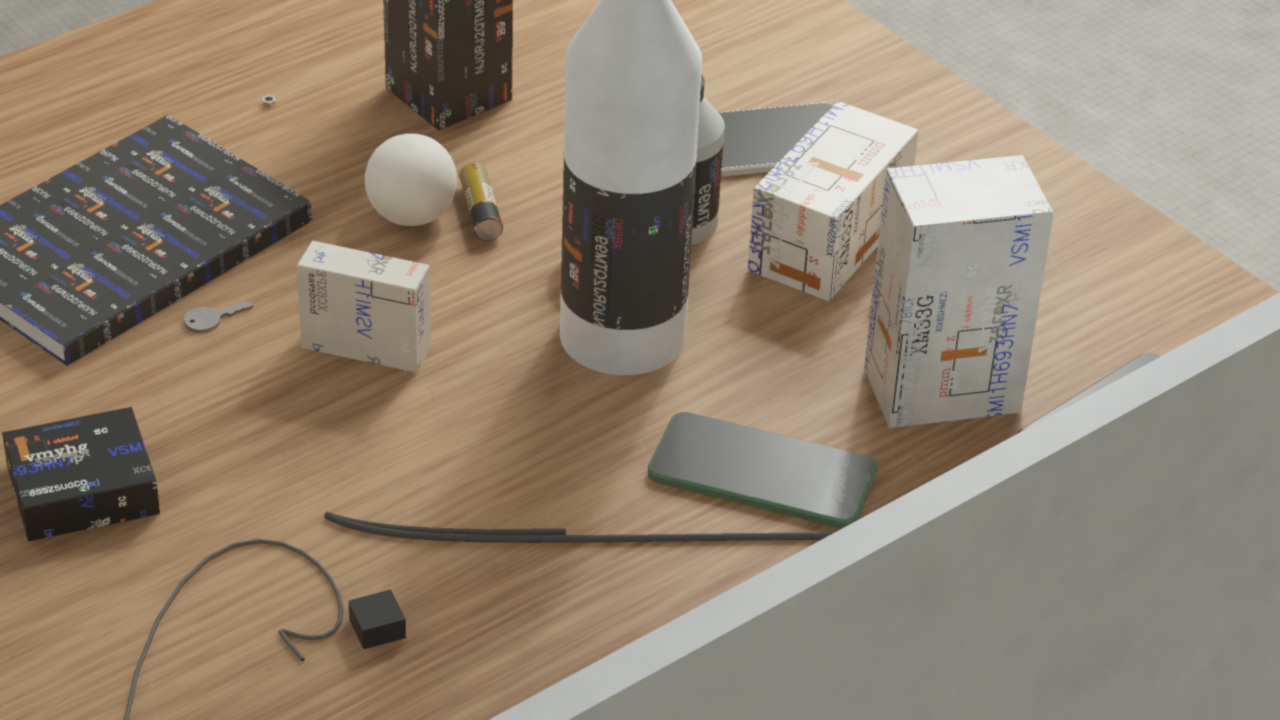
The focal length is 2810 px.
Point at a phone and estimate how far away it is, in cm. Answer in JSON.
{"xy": [763, 469], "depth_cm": 184.9}
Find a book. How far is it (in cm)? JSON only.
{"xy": [133, 235], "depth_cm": 200.2}
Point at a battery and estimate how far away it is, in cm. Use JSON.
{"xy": [481, 201], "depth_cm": 204.2}
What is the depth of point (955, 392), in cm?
188.9
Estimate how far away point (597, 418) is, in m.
1.90
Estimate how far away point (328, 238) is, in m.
2.04
